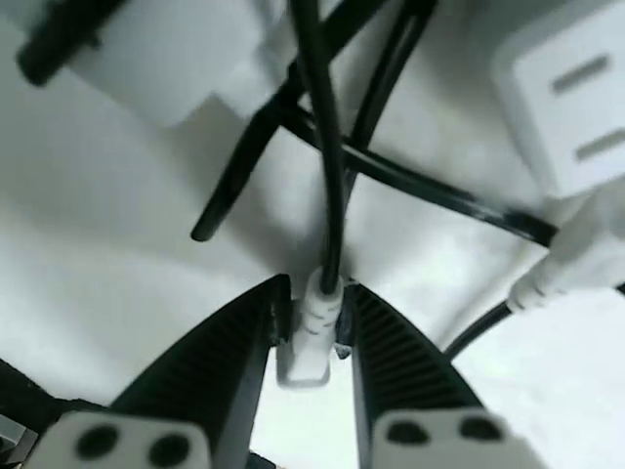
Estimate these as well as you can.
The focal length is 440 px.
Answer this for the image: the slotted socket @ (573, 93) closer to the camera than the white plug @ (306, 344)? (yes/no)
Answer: yes
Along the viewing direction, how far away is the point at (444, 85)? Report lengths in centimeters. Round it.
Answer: approx. 8 centimeters
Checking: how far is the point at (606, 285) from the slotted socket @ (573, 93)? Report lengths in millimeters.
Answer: approx. 42 millimeters
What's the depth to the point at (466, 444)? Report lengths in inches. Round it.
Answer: approx. 3 inches
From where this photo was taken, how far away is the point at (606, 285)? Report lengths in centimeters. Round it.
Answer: approx. 9 centimeters
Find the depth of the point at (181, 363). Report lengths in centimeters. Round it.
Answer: approx. 10 centimeters
